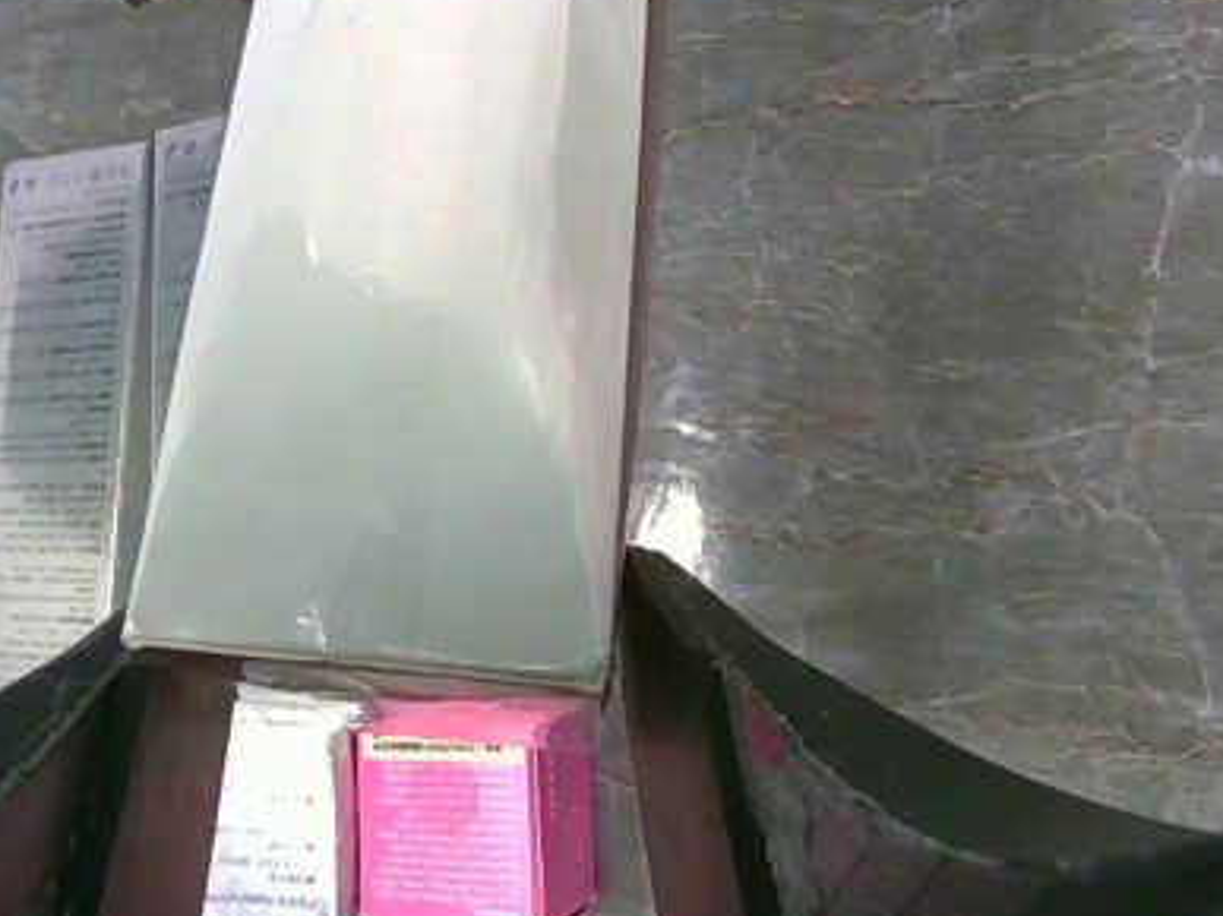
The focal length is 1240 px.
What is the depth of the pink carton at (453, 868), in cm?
23.8
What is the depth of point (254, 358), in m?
0.107
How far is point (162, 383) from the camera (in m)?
0.264
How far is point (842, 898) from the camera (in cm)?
6.5
